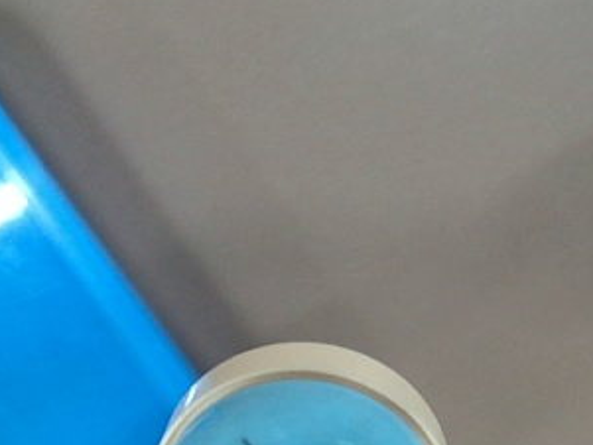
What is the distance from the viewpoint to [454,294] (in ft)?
0.984

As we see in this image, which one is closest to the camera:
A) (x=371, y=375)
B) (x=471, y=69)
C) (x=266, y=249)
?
(x=371, y=375)

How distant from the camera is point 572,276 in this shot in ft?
0.959

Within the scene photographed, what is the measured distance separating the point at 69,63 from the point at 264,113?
7.8 centimetres

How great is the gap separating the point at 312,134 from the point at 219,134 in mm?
36

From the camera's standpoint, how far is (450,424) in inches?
12.22

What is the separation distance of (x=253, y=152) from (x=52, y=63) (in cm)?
8.5

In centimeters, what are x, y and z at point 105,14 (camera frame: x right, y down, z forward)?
(-7.2, -7.9, 29.6)

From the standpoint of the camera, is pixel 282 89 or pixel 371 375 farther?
pixel 282 89

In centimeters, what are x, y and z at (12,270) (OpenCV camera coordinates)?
(-11.6, 2.0, 31.9)

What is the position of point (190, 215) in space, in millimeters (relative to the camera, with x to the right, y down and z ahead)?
(-42, -3, 307)

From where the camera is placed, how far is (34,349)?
32.5 centimetres

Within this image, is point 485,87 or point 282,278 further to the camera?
point 282,278

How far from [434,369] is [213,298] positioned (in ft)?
0.310

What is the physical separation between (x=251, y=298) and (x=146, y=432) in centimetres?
7.6

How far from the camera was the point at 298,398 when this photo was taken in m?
0.139

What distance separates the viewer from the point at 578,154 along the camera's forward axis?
0.283 meters

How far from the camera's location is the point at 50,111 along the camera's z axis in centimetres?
30.6

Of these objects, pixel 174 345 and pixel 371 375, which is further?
pixel 174 345

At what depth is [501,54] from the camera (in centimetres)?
28.0

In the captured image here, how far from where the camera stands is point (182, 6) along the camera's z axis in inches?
11.49

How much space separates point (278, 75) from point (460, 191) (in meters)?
0.082

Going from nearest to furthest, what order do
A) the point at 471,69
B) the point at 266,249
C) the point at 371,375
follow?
the point at 371,375 → the point at 471,69 → the point at 266,249
